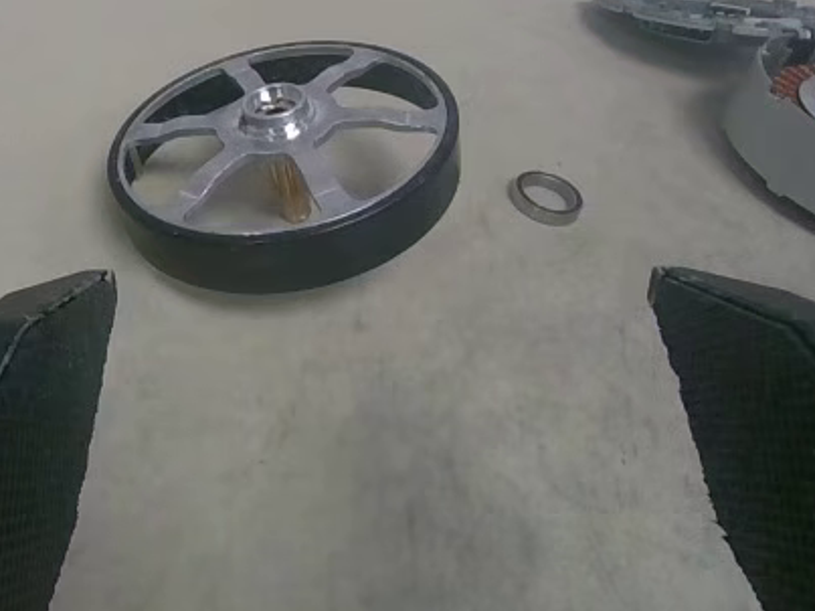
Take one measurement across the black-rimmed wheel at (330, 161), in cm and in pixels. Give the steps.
True size ≈ 7.8 cm
Opposite edges: (111, 189), (458, 146)
Size in pixels = sqrt((458 - 111)^2 + (189 - 146)^2) = 350 px
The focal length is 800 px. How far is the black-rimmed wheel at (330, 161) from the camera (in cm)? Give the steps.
Distance = focal length * true size / size in pixels = 800 * 7.8 / 350 = 17.8 cm
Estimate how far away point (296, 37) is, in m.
0.286
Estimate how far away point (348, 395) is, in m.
0.167
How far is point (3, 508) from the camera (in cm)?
6.7
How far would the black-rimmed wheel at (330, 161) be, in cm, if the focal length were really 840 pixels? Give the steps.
Distance = focal length * true size / size in pixels = 840 * 7.8 / 350 = 18.7 cm
